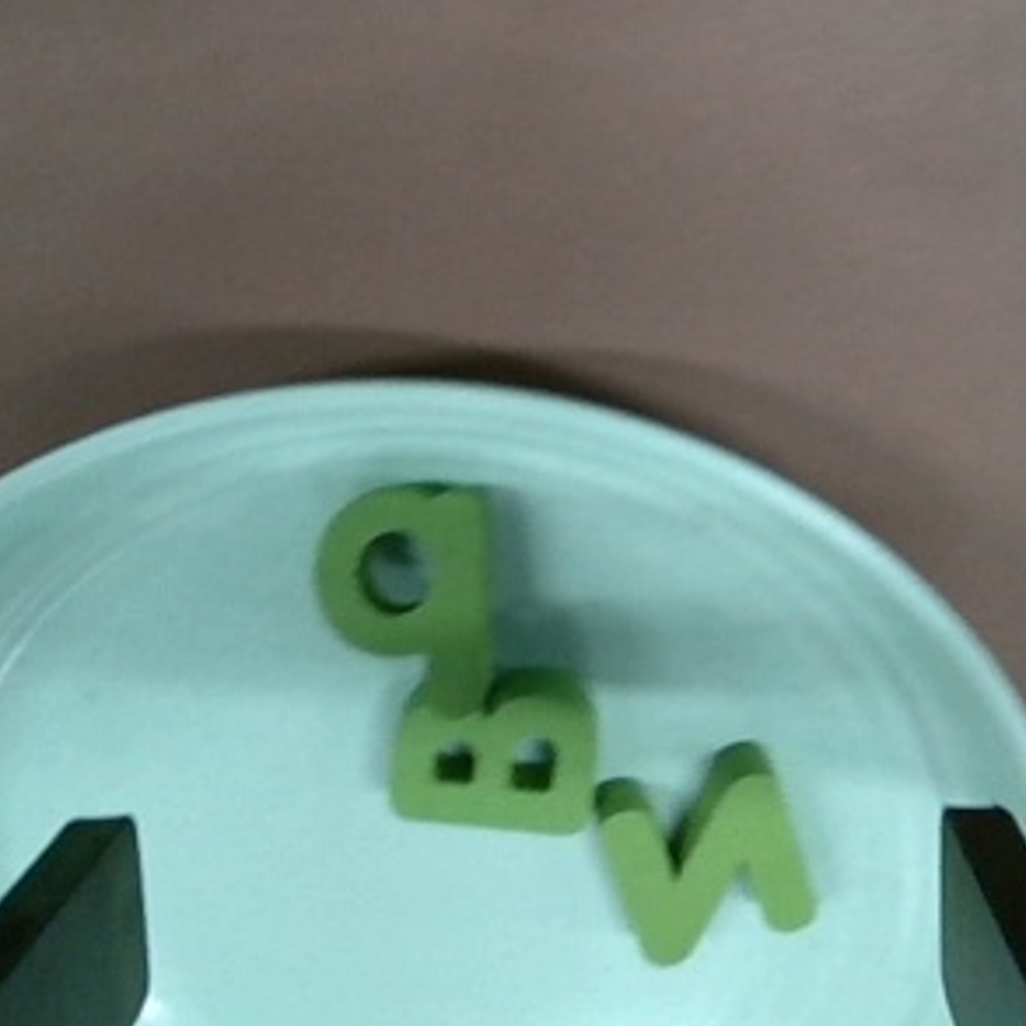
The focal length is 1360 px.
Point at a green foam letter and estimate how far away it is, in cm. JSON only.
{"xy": [513, 768], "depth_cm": 20.7}
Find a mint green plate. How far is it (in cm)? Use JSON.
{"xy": [390, 996], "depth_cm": 22.8}
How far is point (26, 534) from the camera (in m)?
0.183
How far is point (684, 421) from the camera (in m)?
0.204
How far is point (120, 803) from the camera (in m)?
0.215
